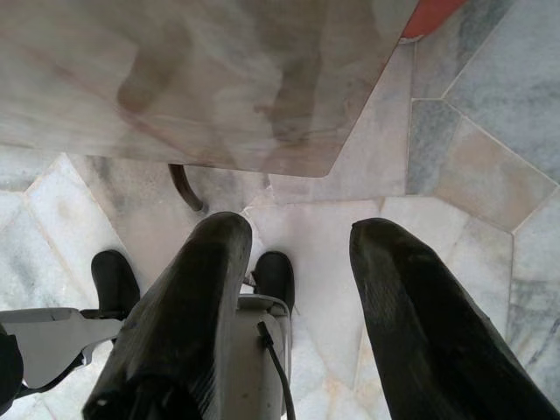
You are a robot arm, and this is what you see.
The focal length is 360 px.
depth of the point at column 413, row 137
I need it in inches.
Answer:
24.8 in.
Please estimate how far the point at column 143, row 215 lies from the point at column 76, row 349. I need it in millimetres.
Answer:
263 mm.
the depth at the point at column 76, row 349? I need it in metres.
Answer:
0.462 m.
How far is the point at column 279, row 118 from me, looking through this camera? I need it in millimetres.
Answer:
205 mm.
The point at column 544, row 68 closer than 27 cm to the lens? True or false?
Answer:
False.
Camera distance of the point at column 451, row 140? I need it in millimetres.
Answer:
626 mm.
